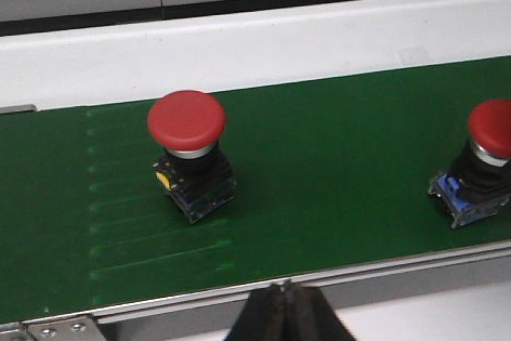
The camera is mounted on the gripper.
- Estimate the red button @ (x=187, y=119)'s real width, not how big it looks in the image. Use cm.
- 3.7 centimeters
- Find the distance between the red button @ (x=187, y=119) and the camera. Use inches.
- 10.1 inches
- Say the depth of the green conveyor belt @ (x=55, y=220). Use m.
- 0.313 meters
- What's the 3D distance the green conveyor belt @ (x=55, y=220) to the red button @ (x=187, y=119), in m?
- 0.116 meters
